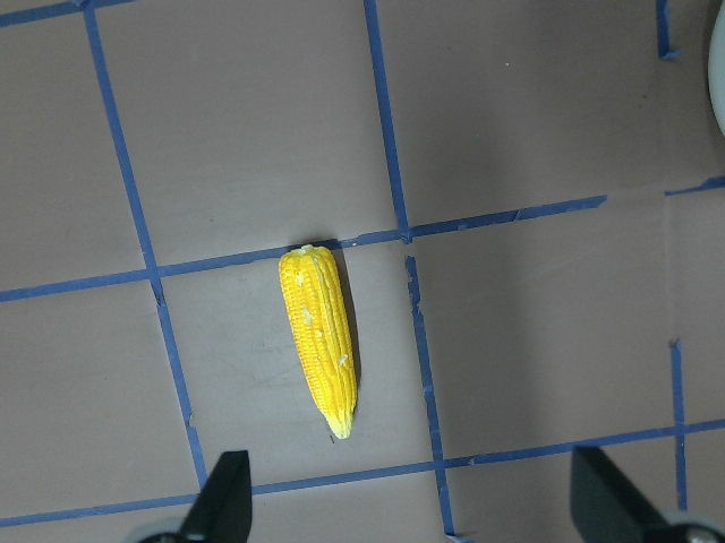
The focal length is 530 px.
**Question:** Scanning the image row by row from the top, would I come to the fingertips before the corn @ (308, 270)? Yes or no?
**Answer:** no

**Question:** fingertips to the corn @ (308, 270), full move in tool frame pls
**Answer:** left: 6.3 cm, up: 2.7 cm, forward: 29.2 cm

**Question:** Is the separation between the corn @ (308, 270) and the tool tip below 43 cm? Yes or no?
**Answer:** yes

